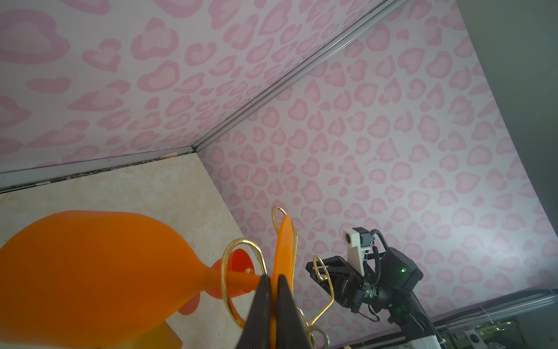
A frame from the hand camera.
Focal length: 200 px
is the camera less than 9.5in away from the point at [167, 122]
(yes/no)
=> No.
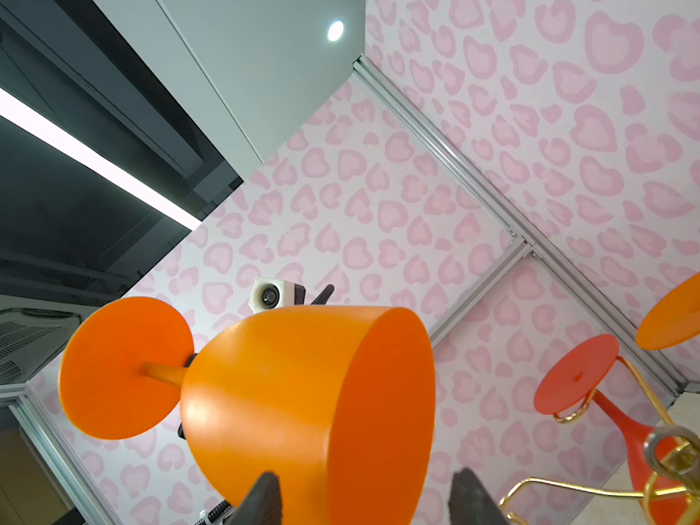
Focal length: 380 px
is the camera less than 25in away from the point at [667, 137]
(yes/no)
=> Yes.
